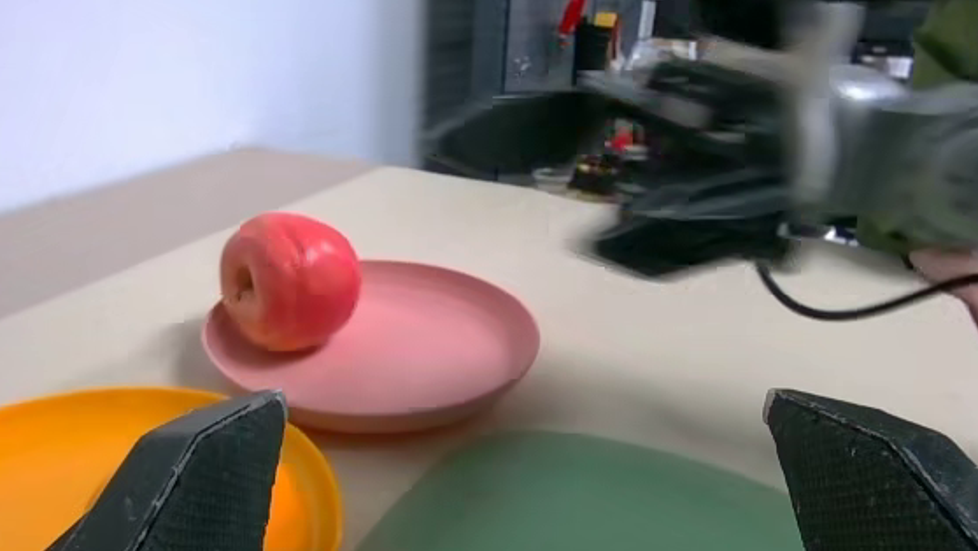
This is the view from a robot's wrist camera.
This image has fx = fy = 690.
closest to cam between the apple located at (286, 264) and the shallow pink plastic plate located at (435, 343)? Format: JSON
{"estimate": "apple"}
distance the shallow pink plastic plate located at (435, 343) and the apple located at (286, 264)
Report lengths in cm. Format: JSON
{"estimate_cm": 11}
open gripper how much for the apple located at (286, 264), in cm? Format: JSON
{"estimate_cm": 8}
